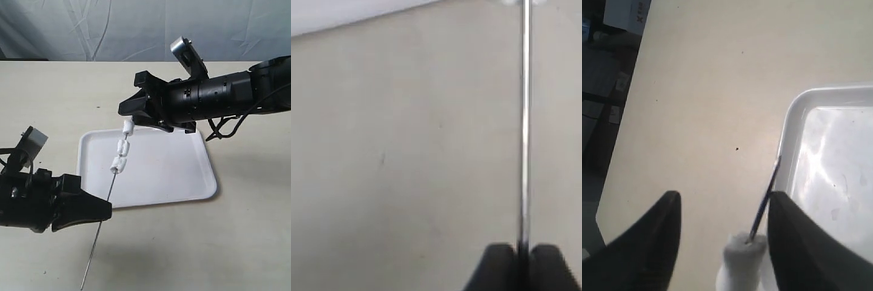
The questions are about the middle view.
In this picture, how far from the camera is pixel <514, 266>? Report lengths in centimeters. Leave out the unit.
10.3
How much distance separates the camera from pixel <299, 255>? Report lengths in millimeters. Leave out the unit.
208
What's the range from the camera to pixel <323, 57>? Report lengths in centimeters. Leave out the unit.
21.7
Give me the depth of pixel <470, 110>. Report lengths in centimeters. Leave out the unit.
28.1
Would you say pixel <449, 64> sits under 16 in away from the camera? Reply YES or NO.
YES
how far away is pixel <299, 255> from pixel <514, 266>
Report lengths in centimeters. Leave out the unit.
12.3
